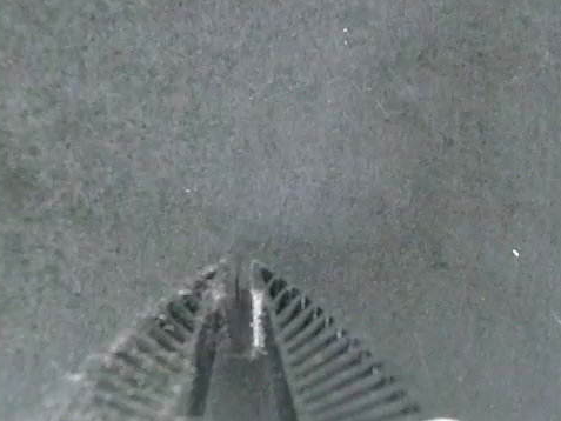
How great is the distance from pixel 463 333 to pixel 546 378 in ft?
0.096

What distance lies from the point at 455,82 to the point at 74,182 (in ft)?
0.349

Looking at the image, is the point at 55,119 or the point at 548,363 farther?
the point at 548,363

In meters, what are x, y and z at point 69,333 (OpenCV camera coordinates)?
(-0.051, 0.030, 0.130)

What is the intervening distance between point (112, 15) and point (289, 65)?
0.152 feet

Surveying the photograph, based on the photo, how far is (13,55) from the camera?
0.128 m

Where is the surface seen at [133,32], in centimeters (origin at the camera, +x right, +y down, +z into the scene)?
(-3.7, -4.5, 13.4)

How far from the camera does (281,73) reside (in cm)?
14.2

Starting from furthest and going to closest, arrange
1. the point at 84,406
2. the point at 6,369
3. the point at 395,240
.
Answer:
the point at 395,240 → the point at 6,369 → the point at 84,406

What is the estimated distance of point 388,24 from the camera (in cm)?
14.8

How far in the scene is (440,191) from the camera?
0.150 metres

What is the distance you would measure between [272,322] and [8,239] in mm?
67

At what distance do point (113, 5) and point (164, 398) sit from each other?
0.311 feet

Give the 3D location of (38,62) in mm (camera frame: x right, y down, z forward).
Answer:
(-58, -36, 129)

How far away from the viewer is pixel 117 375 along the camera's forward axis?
0.097 m

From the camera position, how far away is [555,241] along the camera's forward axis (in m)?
0.157

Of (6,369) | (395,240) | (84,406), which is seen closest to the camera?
(84,406)

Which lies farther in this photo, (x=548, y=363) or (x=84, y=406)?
(x=548, y=363)

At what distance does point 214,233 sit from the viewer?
0.139m

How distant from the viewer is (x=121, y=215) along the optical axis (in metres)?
0.134

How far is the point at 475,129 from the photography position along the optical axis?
0.499 feet

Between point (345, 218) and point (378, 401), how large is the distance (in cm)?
5.8
